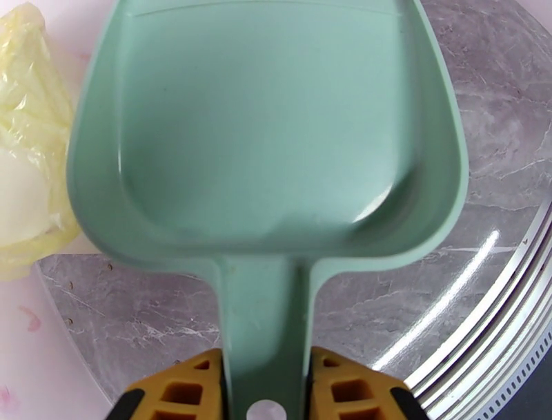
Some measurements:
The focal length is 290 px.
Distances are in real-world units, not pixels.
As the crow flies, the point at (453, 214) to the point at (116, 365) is 0.448 meters.
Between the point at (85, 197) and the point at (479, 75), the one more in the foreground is the point at (85, 197).
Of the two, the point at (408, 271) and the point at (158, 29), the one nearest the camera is the point at (158, 29).
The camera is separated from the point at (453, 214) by 0.076 meters.
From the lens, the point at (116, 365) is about 0.340 meters away.
